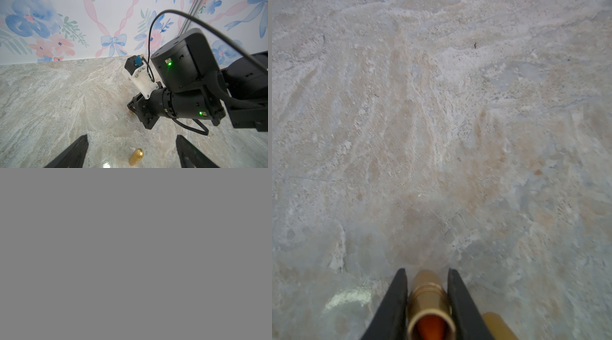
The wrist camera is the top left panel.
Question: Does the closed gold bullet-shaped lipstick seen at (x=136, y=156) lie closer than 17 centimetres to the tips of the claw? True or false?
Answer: true

